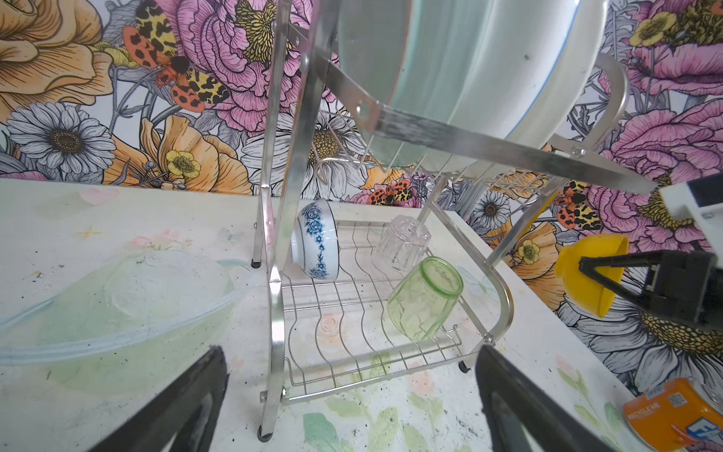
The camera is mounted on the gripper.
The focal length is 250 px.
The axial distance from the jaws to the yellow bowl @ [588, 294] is 7.6 in.
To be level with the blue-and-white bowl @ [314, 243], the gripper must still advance 8.8 in.
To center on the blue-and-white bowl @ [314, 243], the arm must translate left.
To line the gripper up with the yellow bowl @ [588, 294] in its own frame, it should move 12.5 in right and 5.9 in down.
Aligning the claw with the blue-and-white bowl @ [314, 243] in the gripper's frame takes 1.8 in left and 3.6 in down.
